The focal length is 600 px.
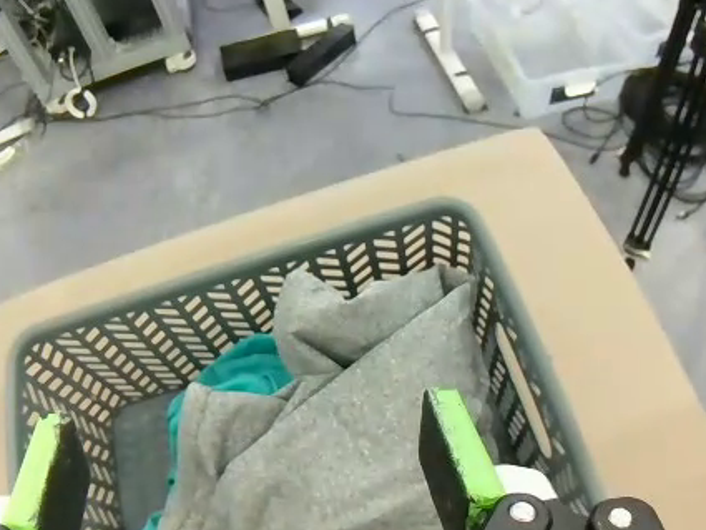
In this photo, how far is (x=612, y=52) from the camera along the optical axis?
4.511 feet

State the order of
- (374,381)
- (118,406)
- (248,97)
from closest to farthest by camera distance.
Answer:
1. (374,381)
2. (118,406)
3. (248,97)

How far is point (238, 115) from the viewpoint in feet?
5.40

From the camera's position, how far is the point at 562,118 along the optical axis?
139.9 cm

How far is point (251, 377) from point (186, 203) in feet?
4.07

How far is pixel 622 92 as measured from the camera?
1351 millimetres

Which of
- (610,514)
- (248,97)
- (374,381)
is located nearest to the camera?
(610,514)

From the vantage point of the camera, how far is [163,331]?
1.189 feet

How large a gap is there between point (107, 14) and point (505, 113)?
4.361 ft

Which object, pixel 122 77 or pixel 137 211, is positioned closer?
pixel 137 211

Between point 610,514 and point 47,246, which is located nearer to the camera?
point 610,514

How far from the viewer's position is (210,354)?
39.6cm

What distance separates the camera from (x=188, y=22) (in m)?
1.86

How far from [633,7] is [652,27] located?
0.09m

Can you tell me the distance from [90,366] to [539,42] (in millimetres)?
1505

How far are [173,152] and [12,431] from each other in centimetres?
142.8

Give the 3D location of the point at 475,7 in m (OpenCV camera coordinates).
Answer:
(0.322, -0.685, 1.472)

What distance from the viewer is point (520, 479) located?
0.10 m

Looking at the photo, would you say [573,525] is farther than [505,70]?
No

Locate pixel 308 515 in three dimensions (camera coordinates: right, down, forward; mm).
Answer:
(-23, 123, 277)

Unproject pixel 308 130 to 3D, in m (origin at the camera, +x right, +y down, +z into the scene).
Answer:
(-0.120, -0.356, 1.559)

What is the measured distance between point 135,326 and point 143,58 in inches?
66.79

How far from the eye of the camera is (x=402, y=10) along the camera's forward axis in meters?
1.75
